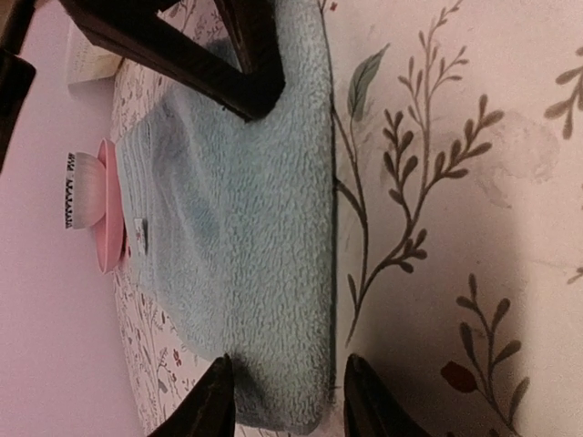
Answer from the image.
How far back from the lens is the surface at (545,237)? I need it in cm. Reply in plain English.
From the lens, the surface at (545,237) is about 5.3 cm away.
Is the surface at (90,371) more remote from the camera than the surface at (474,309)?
Yes.
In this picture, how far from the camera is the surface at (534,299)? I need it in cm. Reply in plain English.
By my estimate, the surface at (534,299) is 5.5 cm from the camera.
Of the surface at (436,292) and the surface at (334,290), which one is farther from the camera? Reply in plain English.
Between the surface at (334,290) and the surface at (436,292), the one lying at greater depth is the surface at (334,290).
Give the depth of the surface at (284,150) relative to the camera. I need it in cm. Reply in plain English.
The camera is separated from the surface at (284,150) by 10.6 cm.
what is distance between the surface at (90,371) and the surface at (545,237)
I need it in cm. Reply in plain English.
In the real scene, the surface at (90,371) and the surface at (545,237) are separated by 62.8 cm, point to point.
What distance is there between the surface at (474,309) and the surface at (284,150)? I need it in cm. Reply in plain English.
The direct distance between the surface at (474,309) and the surface at (284,150) works out to 7.8 cm.
